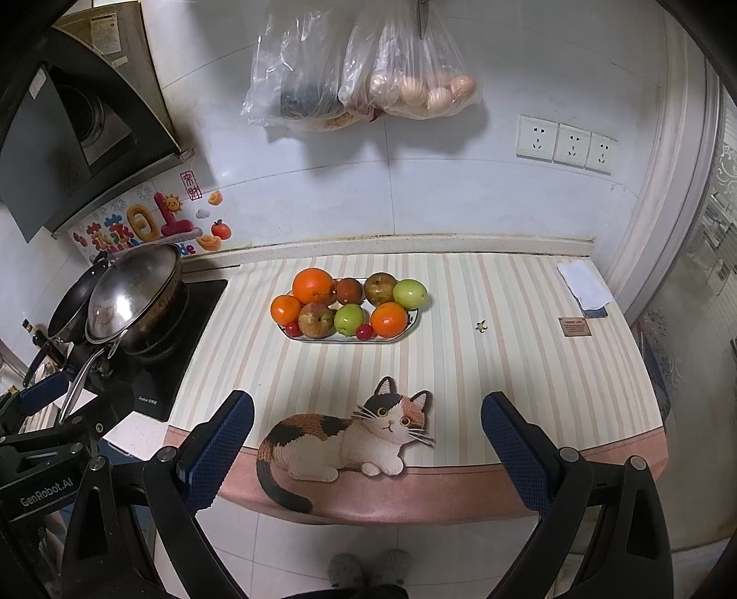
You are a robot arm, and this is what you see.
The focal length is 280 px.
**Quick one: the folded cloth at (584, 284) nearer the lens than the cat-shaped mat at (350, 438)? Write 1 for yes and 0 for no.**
0

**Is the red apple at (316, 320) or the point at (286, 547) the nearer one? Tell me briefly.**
The red apple at (316, 320).

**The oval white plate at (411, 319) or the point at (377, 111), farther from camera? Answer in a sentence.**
The oval white plate at (411, 319) is further away.

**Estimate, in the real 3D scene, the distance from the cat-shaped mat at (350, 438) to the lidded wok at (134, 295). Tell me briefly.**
Approximately 20.3in.

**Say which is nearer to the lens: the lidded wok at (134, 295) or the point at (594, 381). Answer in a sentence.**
That would be the point at (594, 381).

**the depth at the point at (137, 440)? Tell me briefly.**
16.4in or so.

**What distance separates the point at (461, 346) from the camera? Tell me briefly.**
Estimated at 19.2in.

